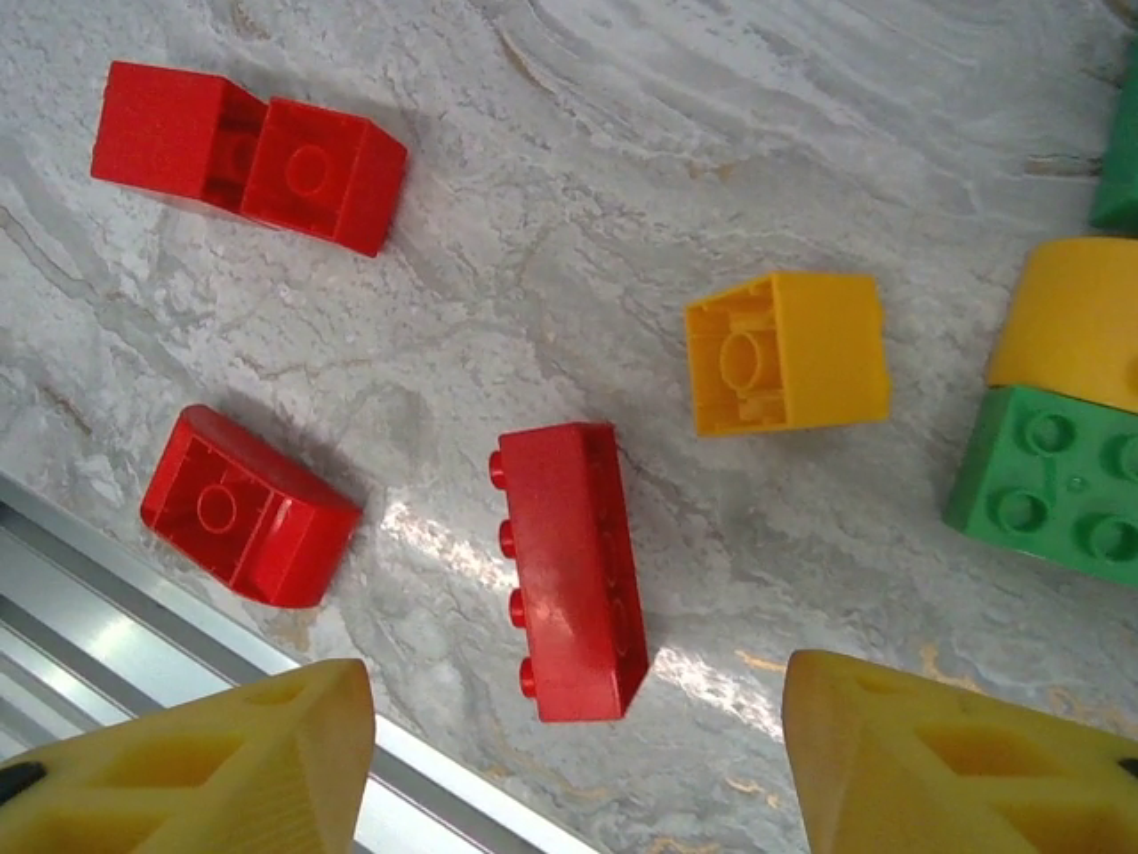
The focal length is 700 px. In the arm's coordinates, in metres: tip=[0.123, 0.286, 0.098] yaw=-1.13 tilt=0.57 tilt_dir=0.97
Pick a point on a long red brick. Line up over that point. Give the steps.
Long red brick: pixel (569, 566)
Where the gripper would land: (681, 581)
Gap right in the picture ≈ -0.018 m
Gap up in the picture ≈ 0.009 m
Picture right, in the arm's axes = (cos(yaw), sin(yaw)) = (cos(-1.13), sin(-1.13)) = (0.427, -0.904)
Picture up, in the arm's axes = (-sin(yaw), cos(yaw)) = (0.904, 0.427)
Move = gap right × picture right + gap up × picture up = -0.018 × (0.427, -0.904) + 0.009 × (0.904, 0.427) = (0.000, 0.020) m
Target = tip + move = (0.123, 0.286) + (0.000, 0.020) = (0.123, 0.306) m
Distance to move = √(0.000² + 0.020²) = 0.02000 m
Lined up before moving (within 0.02 m)? 0.02000 ≥ 0.02, so no
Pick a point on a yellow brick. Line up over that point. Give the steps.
Yellow brick: pixel (786, 349)
Where the gripper would land: (681, 581)
Gap right in the picture ≈ 0.028 m
Gap up in the picture ≈ 0.052 m
Picture right, in the arm's axes = (cos(yaw), sin(yaw)) = (cos(-1.13), sin(-1.13)) = (0.427, -0.904)
Picture up, in the arm's axes = (-sin(yaw), cos(yaw)) = (0.904, 0.427)
Move = gap right × picture right + gap up × picture up = 0.028 × (0.427, -0.904) + 0.052 × (0.904, 0.427) = (0.059, -0.003) m
Target = tip + move = (0.123, 0.286) + (0.059, -0.003) = (0.182, 0.283) m
Distance to move = √(0.059² + (-0.003)²) = 0.059 m
Lined up before moving (within 0.02 m)? 0.059 ≥ 0.02, so no
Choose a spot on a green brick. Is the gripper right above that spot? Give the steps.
Green brick: pixel (1053, 483)
Where the gripper would land: (681, 581)
Gap right in the picture ≈ 0.076 m
Gap up in the picture ≈ 0.025 m
Picture right, in the arm's axes = (cos(yaw), sin(yaw)) = (cos(-1.13), sin(-1.13)) = (0.427, -0.904)
Picture up, in the arm's axes = (-sin(yaw), cos(yaw)) = (0.904, 0.427)
Move = gap right × picture right + gap up × picture up = 0.076 × (0.427, -0.904) + 0.025 × (0.904, 0.427) = (0.055, -0.058) m
Target = tip + move = (0.123, 0.286) + (0.055, -0.058) = (0.178, 0.228) m
Distance to move = √(0.055² + (-0.058)²) = 0.080 m
Lined up (within 0.02 m)? 0.080 ≥ 0.02, so no
